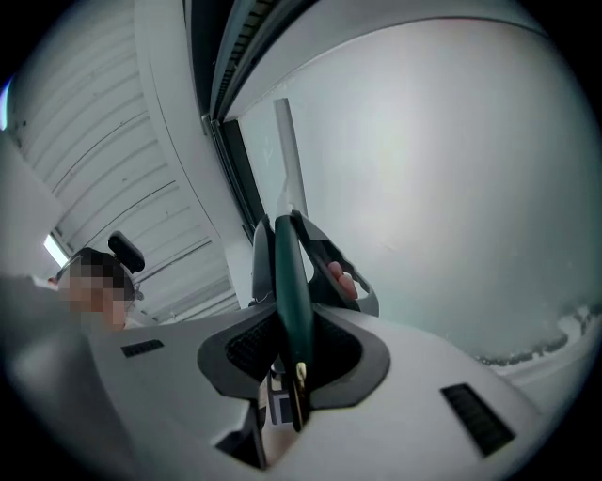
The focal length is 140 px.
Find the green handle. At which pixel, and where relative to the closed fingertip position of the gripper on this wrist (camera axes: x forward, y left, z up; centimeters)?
(289, 301), offset (-1.5, 0.1, 1.0)

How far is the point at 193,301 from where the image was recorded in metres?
1.777

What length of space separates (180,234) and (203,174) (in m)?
0.812

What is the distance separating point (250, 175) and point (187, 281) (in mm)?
1986

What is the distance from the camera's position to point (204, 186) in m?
1.053

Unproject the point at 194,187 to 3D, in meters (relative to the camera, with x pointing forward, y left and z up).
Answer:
(1.023, 0.910, 0.430)

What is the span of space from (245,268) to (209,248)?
3.090 feet

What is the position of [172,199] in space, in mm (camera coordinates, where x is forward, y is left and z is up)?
(1121, 1278, 379)

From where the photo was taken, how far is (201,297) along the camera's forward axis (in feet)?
6.062

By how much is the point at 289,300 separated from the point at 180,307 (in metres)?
2.513

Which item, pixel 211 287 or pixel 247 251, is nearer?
pixel 247 251

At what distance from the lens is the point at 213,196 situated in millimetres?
1131

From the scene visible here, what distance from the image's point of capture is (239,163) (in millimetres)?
466

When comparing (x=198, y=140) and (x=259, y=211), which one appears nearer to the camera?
(x=259, y=211)

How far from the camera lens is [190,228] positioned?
137.1 centimetres

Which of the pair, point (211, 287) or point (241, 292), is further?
point (211, 287)

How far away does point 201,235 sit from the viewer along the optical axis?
4.873ft

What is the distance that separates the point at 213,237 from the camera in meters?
1.362
